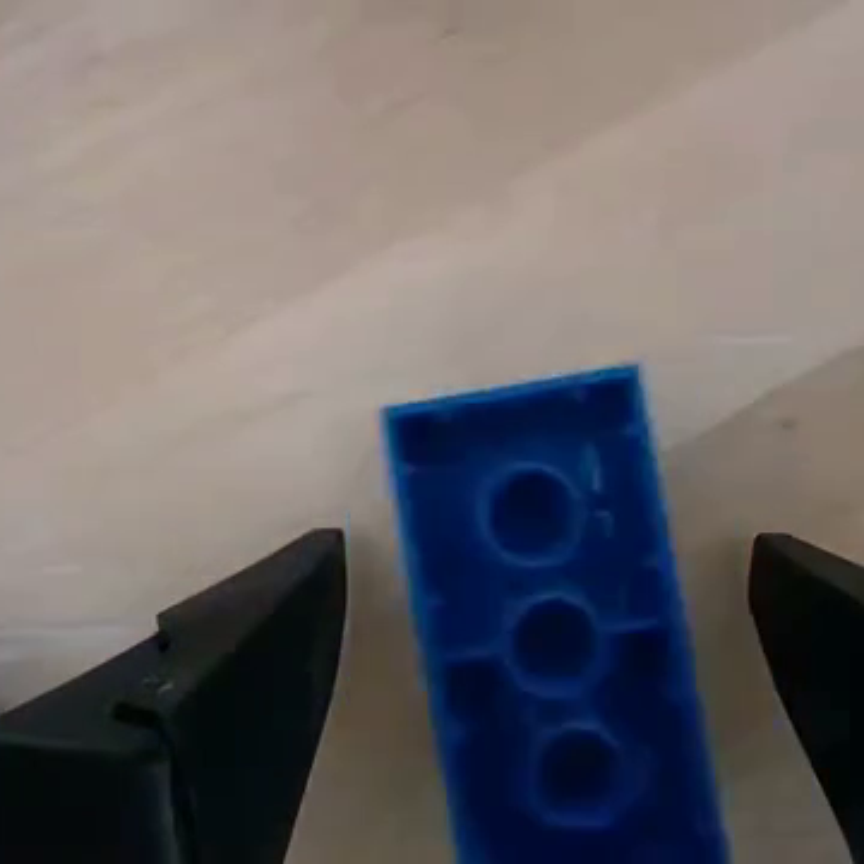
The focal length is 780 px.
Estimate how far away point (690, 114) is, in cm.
11.7
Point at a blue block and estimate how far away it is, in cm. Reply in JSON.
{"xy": [548, 608], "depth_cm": 9.7}
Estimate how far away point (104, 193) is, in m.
0.116
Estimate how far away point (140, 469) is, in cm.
11.5
